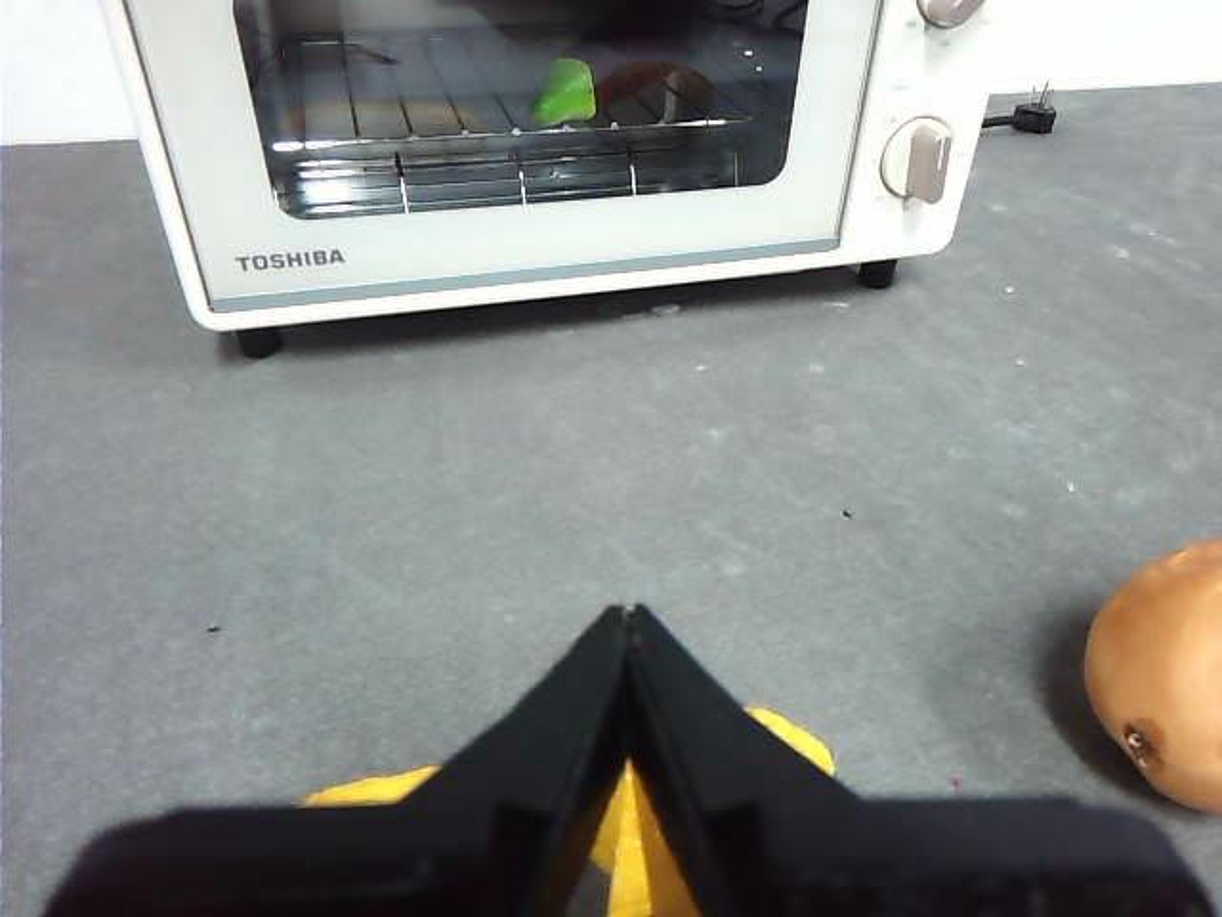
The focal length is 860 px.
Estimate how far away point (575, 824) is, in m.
0.084
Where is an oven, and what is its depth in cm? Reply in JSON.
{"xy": [537, 268], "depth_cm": 39.6}
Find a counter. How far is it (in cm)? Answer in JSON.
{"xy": [575, 497], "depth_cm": 32.8}
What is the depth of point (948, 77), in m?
0.389
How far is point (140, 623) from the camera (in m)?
0.273
